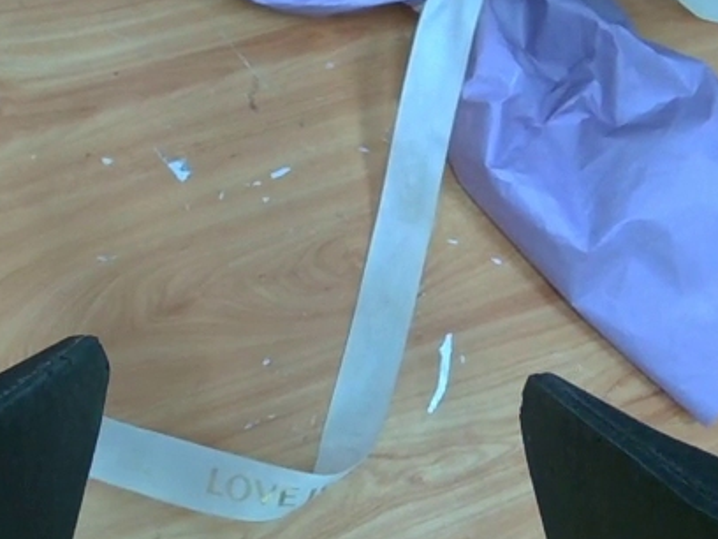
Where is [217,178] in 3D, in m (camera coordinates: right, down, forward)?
(-0.058, -0.037, 0.309)

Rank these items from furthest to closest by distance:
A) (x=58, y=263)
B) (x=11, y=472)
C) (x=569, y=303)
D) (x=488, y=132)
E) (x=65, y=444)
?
(x=569, y=303), (x=488, y=132), (x=58, y=263), (x=65, y=444), (x=11, y=472)

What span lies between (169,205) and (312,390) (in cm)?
9.3

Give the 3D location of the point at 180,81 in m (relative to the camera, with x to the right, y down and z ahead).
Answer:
(-0.075, -0.078, 0.313)

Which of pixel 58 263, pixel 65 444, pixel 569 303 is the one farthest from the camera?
pixel 569 303

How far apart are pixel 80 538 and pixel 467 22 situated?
0.804ft

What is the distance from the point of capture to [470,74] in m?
0.309

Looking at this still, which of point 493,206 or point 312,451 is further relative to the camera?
point 493,206

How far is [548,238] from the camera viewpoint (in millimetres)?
314

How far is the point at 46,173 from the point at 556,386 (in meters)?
0.230

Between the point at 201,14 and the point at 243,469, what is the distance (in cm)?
18.9

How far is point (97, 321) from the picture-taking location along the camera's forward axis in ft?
0.938

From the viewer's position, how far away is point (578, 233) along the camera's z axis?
0.314 m

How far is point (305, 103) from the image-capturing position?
12.79 inches

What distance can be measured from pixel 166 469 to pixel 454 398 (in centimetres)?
11.9

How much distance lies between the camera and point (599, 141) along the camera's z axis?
0.316 m

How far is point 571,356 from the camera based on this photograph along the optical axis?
0.332 metres

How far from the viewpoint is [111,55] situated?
30.8cm

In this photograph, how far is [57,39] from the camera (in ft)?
0.995

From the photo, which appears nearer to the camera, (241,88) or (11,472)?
(11,472)

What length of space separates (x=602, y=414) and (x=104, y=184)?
233 millimetres

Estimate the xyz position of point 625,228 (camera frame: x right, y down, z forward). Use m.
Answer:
(0.106, -0.016, 0.312)

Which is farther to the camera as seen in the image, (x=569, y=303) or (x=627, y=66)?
(x=569, y=303)
